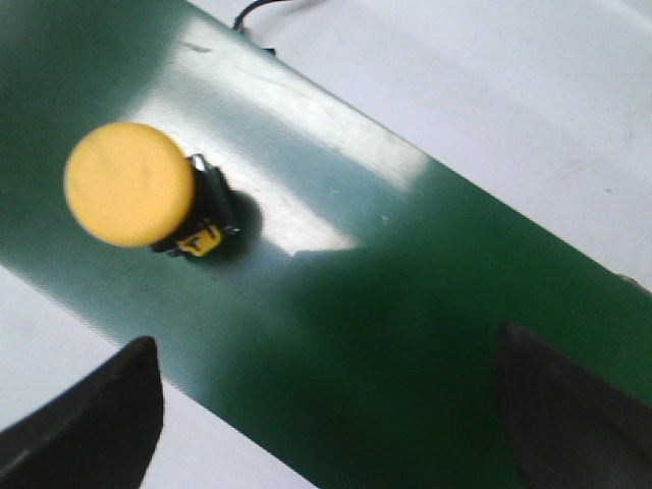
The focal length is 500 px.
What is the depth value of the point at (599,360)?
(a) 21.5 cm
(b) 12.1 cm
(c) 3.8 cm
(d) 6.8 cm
a
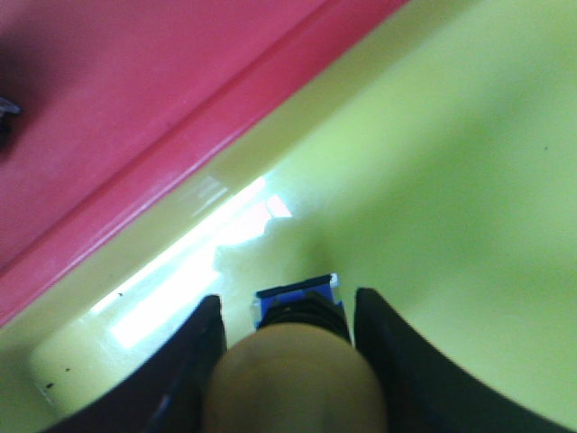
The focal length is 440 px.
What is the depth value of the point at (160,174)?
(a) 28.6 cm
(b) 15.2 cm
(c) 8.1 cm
b
